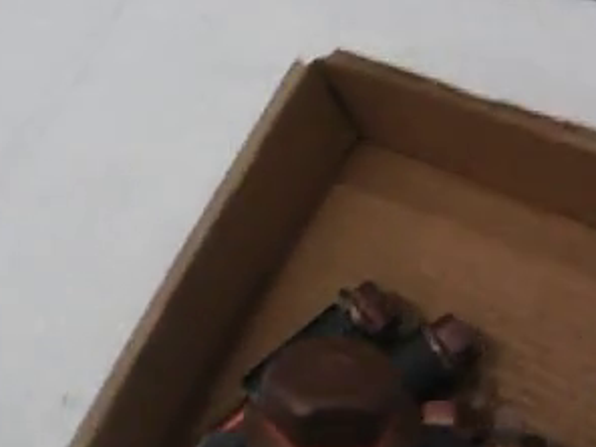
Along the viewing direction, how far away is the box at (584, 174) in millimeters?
258 mm
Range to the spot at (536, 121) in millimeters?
255 mm
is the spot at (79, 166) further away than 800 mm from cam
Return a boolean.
False
